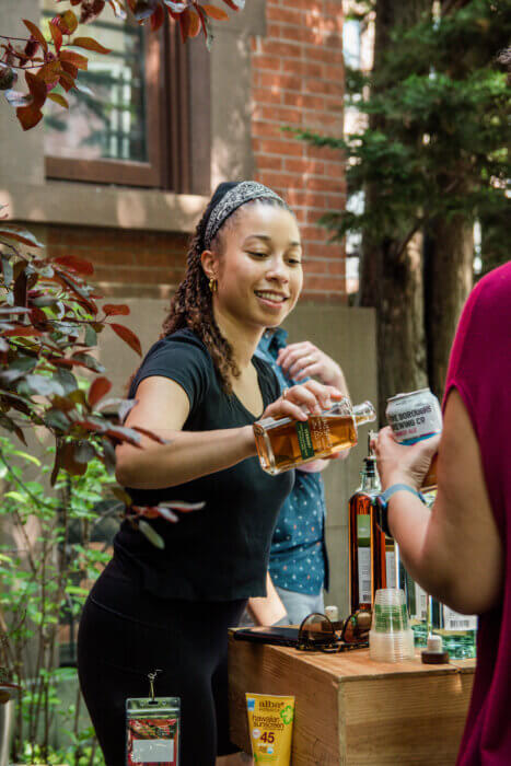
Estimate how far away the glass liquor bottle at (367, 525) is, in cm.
202.0
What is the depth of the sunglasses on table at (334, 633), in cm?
190.5
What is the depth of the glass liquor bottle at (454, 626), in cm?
198.5
